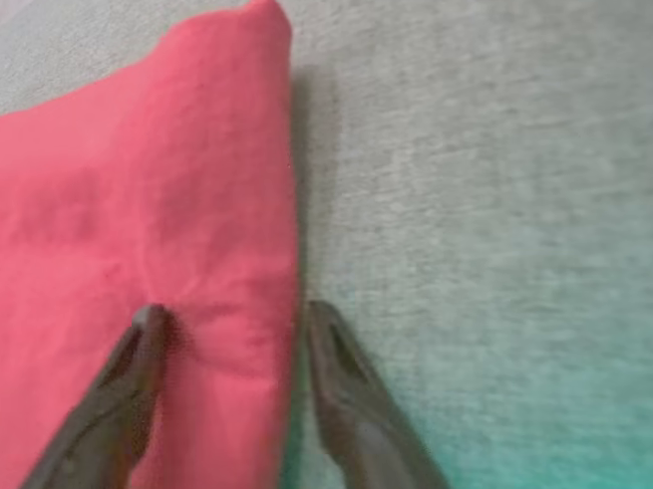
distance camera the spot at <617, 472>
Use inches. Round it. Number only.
3
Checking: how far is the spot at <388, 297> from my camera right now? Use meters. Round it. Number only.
0.10
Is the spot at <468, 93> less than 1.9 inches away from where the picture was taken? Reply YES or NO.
NO.
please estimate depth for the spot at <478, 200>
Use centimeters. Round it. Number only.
10
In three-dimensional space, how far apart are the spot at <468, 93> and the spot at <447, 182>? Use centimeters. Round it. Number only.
2
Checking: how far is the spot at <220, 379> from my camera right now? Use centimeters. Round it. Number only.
9
